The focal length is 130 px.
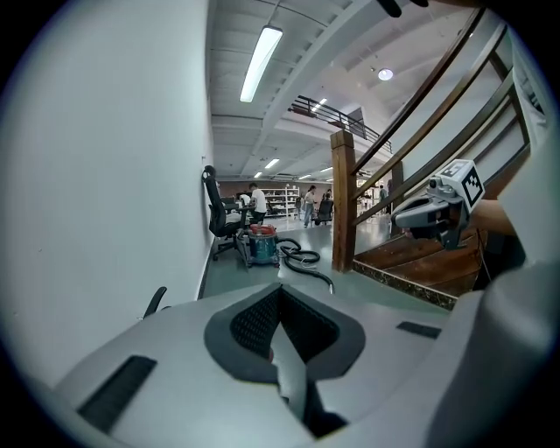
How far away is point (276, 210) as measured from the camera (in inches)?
210.89

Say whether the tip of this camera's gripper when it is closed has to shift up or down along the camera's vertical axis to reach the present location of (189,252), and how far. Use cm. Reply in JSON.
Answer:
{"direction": "down", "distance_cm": 15.0}

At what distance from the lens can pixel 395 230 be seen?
1.778 m

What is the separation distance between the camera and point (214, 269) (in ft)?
4.292

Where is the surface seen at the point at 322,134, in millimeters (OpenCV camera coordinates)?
(1152, -2417, 3163)

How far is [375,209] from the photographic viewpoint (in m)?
0.875

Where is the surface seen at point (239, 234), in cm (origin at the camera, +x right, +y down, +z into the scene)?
(-42.0, 13.5, 130.3)

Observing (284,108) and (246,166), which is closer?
(284,108)

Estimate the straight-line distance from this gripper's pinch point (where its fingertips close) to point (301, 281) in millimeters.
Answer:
1120

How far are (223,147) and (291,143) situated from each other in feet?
7.352

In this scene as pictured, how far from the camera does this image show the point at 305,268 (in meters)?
1.315

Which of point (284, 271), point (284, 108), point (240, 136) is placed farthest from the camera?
point (240, 136)

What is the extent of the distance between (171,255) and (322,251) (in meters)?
1.723

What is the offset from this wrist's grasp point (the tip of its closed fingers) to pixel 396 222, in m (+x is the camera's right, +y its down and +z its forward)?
(0.214, -0.051, 0.094)

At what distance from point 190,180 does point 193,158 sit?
0.886 feet

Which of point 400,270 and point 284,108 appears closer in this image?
point 400,270

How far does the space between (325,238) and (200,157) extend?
241.8cm

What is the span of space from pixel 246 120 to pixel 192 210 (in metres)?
2.705

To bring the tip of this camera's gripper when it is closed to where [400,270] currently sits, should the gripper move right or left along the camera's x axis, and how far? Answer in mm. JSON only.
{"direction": "right", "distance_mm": 919}

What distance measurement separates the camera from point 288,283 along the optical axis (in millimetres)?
1087

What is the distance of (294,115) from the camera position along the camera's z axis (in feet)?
8.985

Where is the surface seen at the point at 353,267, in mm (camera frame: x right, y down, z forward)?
(737, 460, 1190)

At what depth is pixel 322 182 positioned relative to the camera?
5.080 meters

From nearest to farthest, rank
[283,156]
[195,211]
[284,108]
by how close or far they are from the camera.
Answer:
[195,211], [284,108], [283,156]

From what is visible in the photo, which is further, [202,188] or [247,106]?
[247,106]

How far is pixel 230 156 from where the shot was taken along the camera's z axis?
4.409 meters

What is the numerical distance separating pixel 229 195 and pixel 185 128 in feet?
16.750
